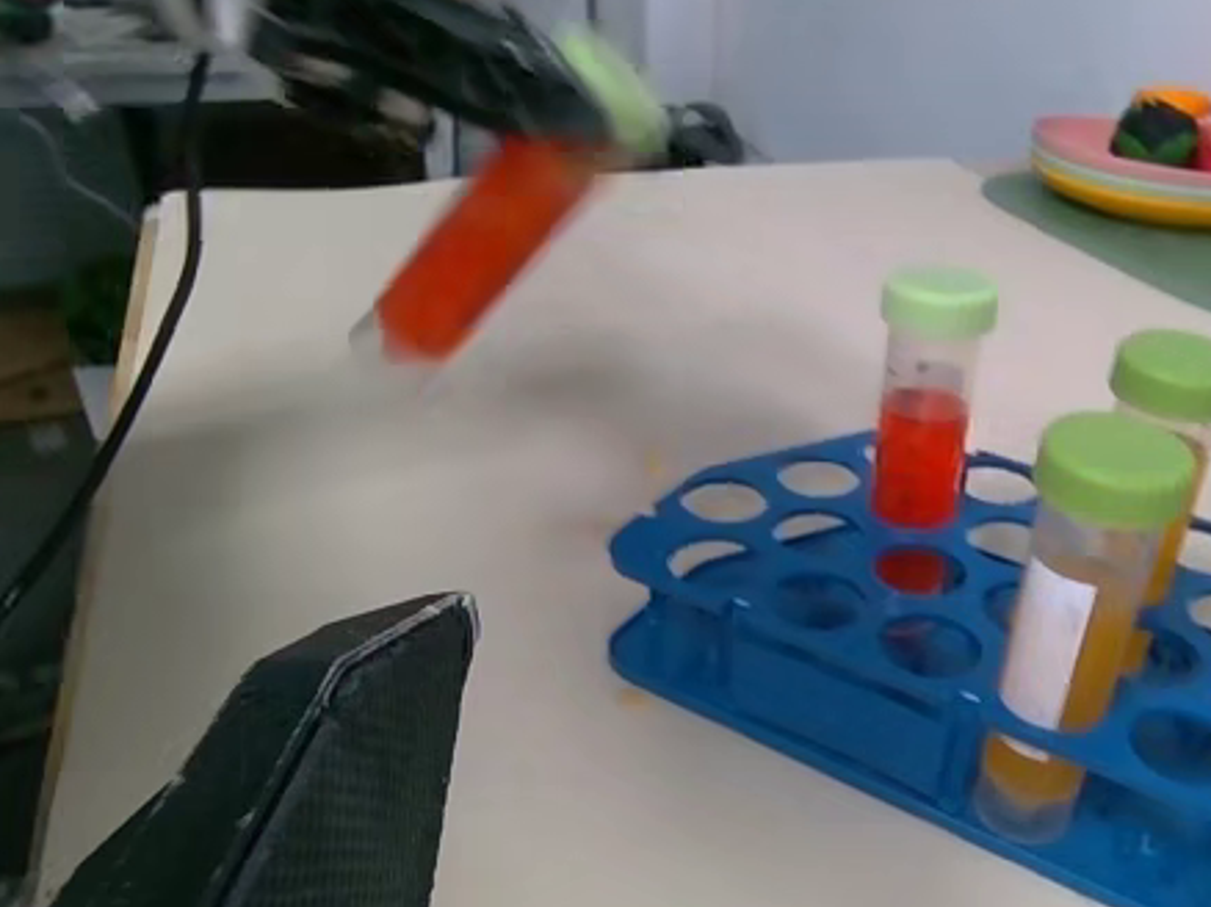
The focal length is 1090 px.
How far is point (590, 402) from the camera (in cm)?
49.6
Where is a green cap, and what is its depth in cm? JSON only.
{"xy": [1179, 377], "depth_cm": 27.4}
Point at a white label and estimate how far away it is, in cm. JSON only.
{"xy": [1052, 618], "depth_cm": 24.5}
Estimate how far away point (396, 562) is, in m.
0.392
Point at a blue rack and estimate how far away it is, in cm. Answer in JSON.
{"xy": [767, 631], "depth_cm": 30.5}
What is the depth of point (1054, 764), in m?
0.273
